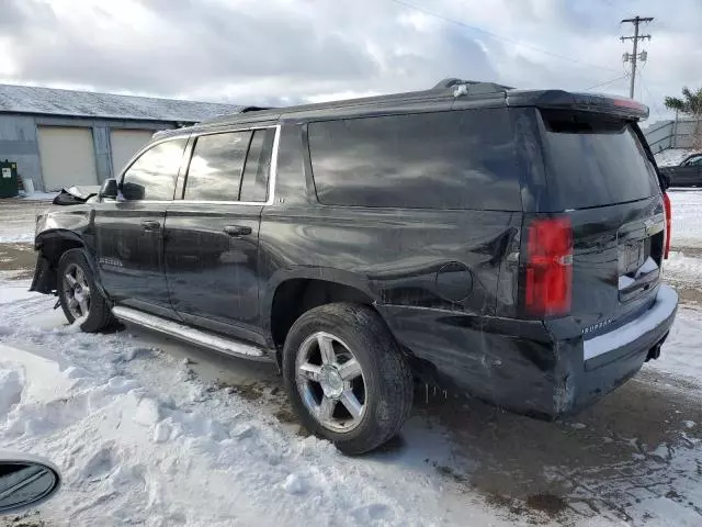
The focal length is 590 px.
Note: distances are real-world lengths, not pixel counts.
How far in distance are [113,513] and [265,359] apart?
4.22 ft

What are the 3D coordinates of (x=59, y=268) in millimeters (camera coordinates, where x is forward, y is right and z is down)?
(5699, -2806, 48)

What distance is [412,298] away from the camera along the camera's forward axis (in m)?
2.93

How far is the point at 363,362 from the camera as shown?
3.11 metres

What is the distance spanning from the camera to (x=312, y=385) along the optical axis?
3514 millimetres

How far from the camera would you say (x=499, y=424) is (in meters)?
3.73

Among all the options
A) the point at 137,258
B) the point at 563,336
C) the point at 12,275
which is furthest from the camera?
the point at 12,275

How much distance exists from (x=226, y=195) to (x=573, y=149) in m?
2.20

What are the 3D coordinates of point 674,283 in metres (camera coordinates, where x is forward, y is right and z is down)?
(7.15, 3.90, 0.25)

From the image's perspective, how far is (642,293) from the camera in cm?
326

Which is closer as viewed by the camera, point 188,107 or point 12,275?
point 12,275

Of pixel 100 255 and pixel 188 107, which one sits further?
pixel 188 107

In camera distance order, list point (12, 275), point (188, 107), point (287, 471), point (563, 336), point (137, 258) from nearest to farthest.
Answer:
point (563, 336) < point (287, 471) < point (137, 258) < point (12, 275) < point (188, 107)

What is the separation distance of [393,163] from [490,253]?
773 millimetres

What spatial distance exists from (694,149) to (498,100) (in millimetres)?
38440

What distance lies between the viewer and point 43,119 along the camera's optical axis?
2767 centimetres

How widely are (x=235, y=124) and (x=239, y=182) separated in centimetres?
45

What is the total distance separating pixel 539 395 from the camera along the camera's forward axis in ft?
8.66

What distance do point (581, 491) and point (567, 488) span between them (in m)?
0.07

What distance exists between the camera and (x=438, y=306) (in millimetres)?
2844

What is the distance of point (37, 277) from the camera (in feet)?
19.2

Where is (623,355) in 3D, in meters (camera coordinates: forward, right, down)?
(2.94, 1.35, 0.45)
